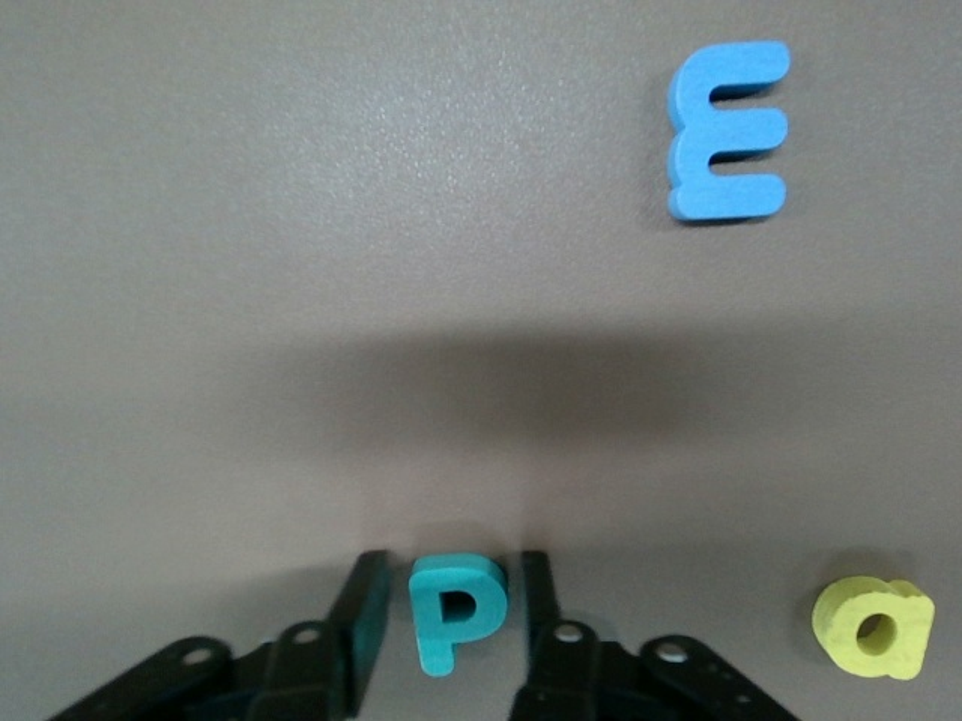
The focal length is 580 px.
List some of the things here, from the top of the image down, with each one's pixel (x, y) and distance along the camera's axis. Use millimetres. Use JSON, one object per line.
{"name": "blue letter E", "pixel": [705, 134], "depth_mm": 126}
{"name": "blue letter E", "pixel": [454, 598], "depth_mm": 154}

